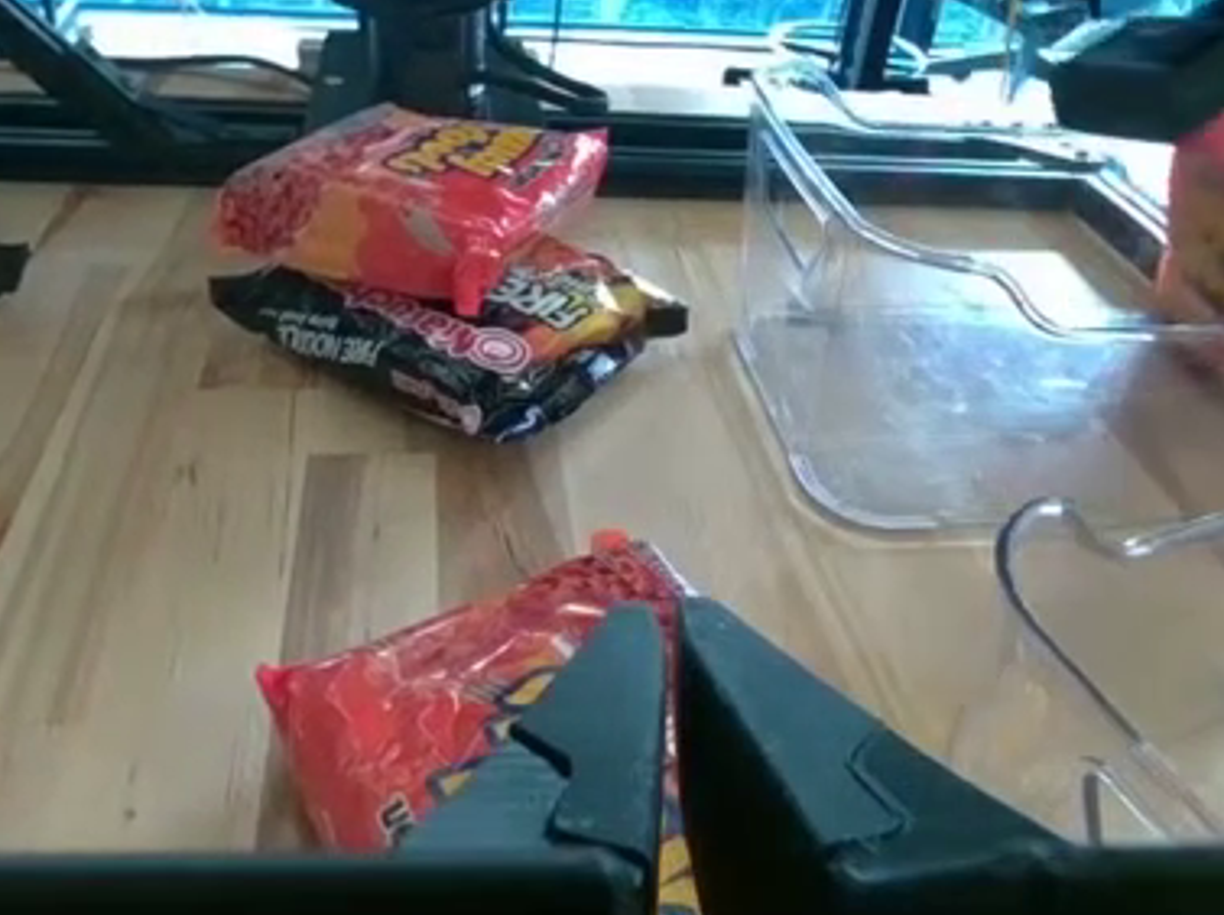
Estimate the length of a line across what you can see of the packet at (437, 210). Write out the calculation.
Physical size ~ 12.3 cm
Edge pixels: (226, 182), (551, 226)
Size in pixels = sqrt((551 - 226)**2 + (226 - 182)**2) = 328 px
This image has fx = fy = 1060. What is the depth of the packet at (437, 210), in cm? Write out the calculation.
Distance = focal length * physical size / size in pixels = 1060 * 12.3 / 328 = 39.8 cm
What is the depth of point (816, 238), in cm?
54.3
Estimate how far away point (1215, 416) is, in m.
0.435
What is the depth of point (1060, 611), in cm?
33.6
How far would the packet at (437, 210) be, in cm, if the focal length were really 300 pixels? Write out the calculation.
Distance = focal length * physical size / size in pixels = 300 * 12.3 / 328 = 11.2 cm
